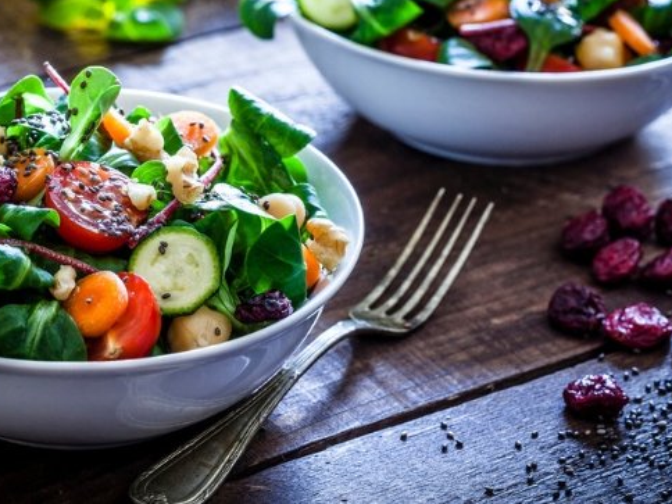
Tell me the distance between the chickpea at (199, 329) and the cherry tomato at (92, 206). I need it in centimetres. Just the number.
4.2
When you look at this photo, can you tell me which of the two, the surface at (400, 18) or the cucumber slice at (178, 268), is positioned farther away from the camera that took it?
surface at (400, 18)
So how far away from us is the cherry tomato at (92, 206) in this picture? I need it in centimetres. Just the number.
49.3
